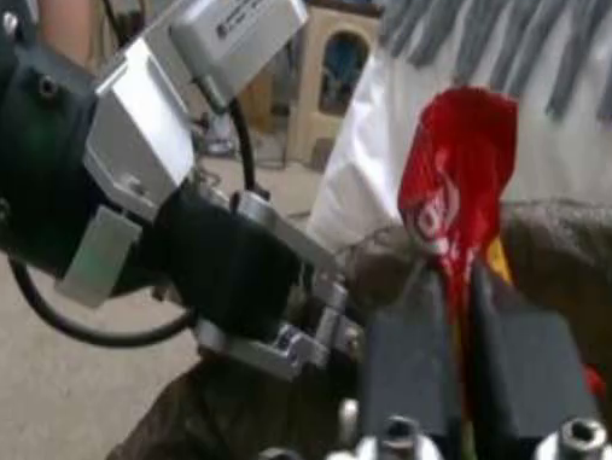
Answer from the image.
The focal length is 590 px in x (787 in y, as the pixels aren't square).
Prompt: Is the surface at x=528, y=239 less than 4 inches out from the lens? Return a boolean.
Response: false

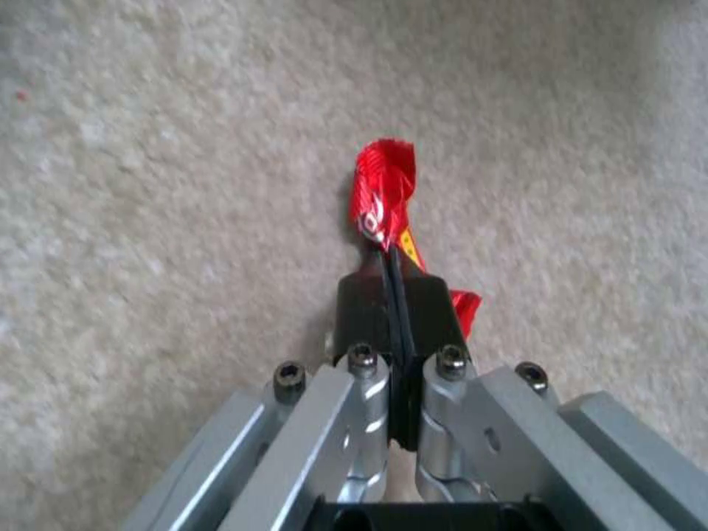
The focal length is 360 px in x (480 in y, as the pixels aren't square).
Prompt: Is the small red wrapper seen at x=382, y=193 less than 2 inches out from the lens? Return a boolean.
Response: false

